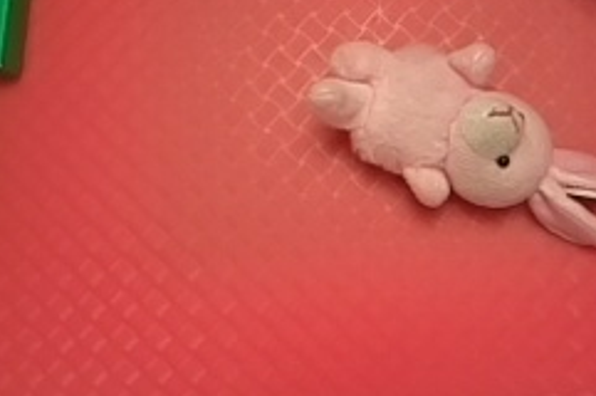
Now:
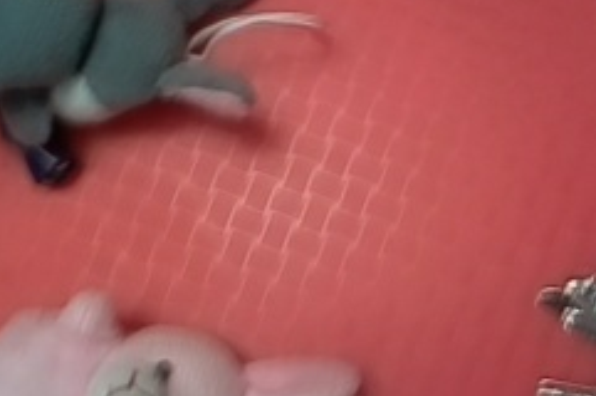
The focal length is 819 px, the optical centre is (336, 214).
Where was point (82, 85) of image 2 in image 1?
out of view
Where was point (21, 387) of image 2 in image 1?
[413, 89]
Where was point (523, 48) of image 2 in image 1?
out of view
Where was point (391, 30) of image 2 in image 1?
out of view
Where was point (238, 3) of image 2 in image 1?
out of view
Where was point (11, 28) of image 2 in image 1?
out of view
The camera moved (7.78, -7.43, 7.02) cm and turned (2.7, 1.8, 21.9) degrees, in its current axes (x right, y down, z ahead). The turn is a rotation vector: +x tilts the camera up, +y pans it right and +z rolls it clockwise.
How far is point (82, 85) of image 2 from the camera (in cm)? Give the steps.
Same point in image 1: out of view, so can't triangulate
Estimated depth ~ 20.7 cm
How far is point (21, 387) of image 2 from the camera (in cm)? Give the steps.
Same point in image 1: (413, 89)
Lens distortion: small
Without the rotation = (413, 89) rotated by (-2.7, -1.8, -21.9) degrees = (343, 113)
Parallax in x = 343 - 21 = 322 px
Pixels from centre = 343 - 336 = 7 px
Depth = (focal length * move right - pixels from centre * move ahead) / parallax = (819 * 7.78 - 7 * 7.02) / 322 = (6371.82 - 49.14) / 322 = 6322.68 / 322 = 19.6 cm
